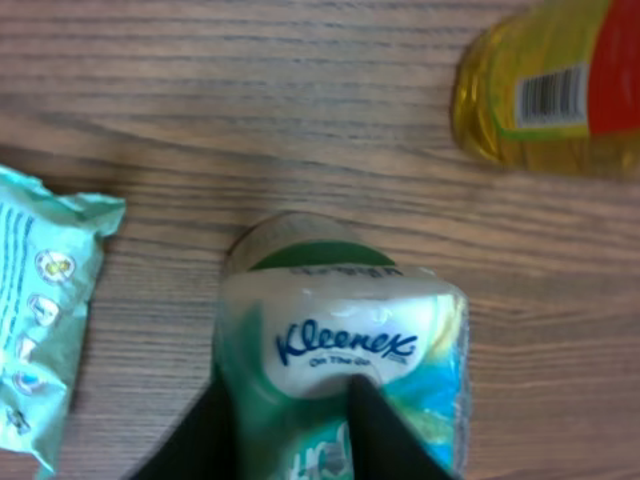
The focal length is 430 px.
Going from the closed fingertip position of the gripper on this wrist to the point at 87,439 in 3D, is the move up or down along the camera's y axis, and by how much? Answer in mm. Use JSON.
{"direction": "down", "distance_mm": 55}

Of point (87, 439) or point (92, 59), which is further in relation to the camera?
point (87, 439)

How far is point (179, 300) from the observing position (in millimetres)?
185

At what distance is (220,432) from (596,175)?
0.128 meters

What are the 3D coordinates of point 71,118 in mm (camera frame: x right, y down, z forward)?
(-97, -48, 164)

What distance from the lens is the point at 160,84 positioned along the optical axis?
0.167 m

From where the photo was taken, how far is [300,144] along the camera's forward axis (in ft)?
0.595

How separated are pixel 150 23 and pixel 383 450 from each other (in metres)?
0.169

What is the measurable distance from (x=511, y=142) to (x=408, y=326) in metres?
0.105

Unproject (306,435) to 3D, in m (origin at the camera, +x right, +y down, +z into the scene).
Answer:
(-0.003, 0.037, 0.082)

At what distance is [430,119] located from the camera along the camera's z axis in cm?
18.9

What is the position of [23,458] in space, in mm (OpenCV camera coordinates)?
(-131, 97, 186)

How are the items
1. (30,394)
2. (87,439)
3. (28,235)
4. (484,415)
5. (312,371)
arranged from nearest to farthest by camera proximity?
1. (312,371)
2. (28,235)
3. (30,394)
4. (87,439)
5. (484,415)

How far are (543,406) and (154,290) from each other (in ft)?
0.670

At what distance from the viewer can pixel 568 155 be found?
13.5cm

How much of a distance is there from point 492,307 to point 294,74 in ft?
0.468

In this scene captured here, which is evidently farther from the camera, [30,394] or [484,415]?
[484,415]

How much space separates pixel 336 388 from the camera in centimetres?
8.2

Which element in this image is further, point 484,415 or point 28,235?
point 484,415

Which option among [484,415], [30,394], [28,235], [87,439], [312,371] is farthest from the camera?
[484,415]

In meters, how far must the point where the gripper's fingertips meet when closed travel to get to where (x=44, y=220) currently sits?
0.102

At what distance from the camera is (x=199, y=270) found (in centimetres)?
18.4

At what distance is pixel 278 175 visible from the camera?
182mm

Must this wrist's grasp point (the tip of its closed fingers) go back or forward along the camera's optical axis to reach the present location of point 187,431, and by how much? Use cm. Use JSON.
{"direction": "back", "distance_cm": 3.0}

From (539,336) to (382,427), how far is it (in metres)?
0.184

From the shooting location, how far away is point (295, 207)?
0.186m

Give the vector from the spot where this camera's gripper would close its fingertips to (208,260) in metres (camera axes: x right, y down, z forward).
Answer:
(-0.044, -0.026, 0.089)
